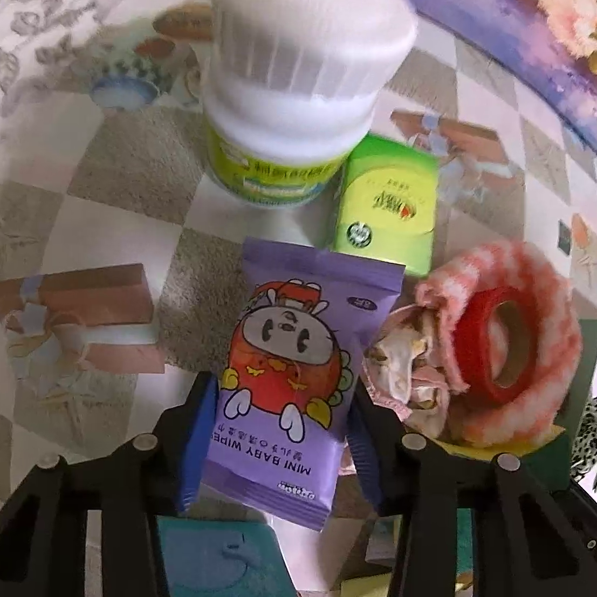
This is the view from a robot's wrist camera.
object width the purple packet at column 317, row 308 = 4 cm
the purple packet at column 317, row 308 distance to camera = 11 cm
the green packet at column 385, row 213 z distance from camera = 14 cm
range to the white bottle = 5 cm
